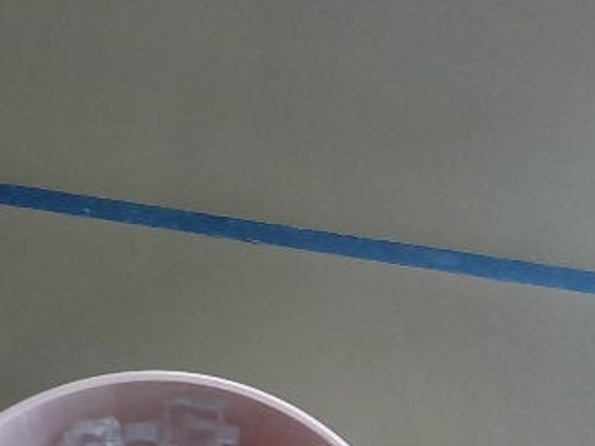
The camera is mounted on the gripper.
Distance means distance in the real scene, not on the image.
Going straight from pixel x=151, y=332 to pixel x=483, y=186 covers seventeen centimetres.
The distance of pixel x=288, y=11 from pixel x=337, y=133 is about six centimetres.
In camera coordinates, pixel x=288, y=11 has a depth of forty-one centimetres.
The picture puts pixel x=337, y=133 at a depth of forty centimetres.
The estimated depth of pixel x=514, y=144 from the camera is forty centimetres.
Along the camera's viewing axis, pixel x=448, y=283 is thirty-nine centimetres out.
